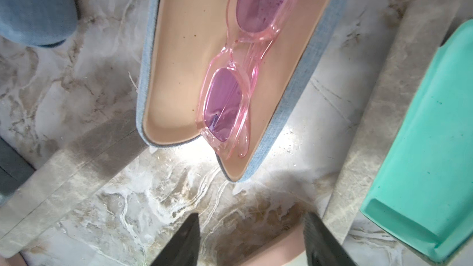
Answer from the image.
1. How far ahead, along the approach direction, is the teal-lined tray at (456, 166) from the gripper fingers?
About 4.9 cm
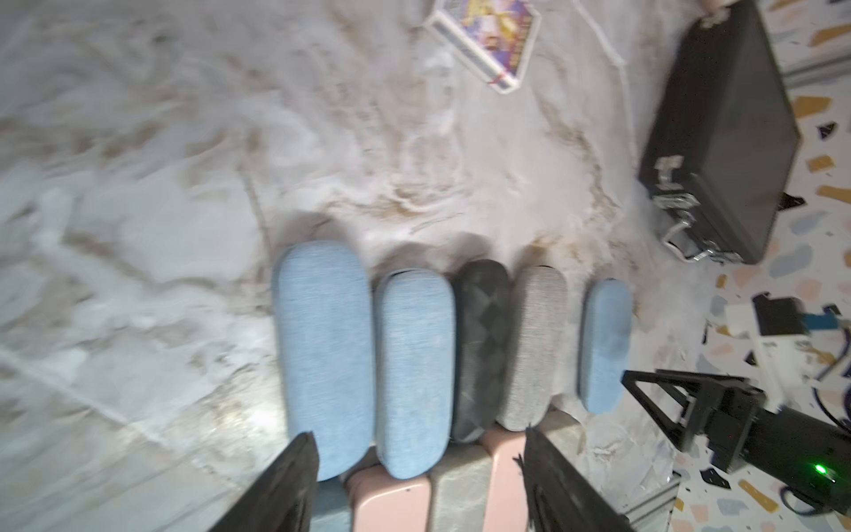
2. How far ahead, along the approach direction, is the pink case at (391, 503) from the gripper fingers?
About 7.3 cm
